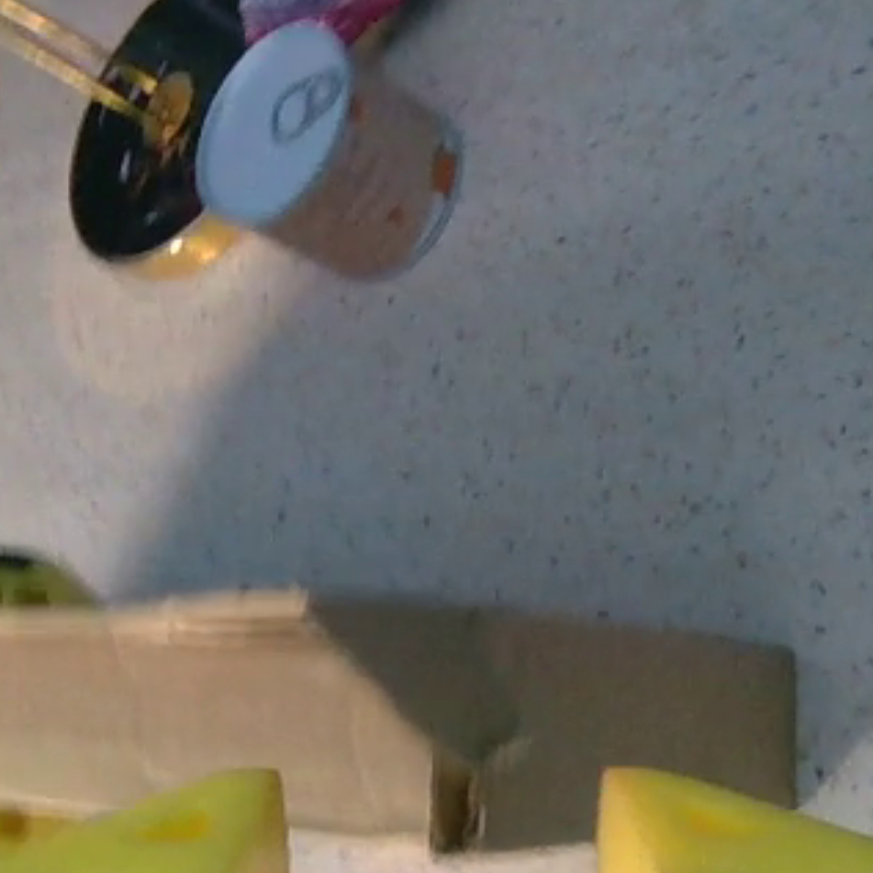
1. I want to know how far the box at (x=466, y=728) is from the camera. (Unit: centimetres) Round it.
It's roughly 15 cm from the lens.
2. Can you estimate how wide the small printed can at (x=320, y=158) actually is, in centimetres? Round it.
Roughly 7 cm.
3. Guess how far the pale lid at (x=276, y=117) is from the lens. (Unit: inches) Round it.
Around 15 in.
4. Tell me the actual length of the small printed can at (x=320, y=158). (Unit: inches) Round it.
Roughly 4 in.
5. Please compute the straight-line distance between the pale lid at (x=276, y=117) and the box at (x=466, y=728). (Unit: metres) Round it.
0.28 m or so.
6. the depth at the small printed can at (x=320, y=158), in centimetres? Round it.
I'd estimate 35 cm.
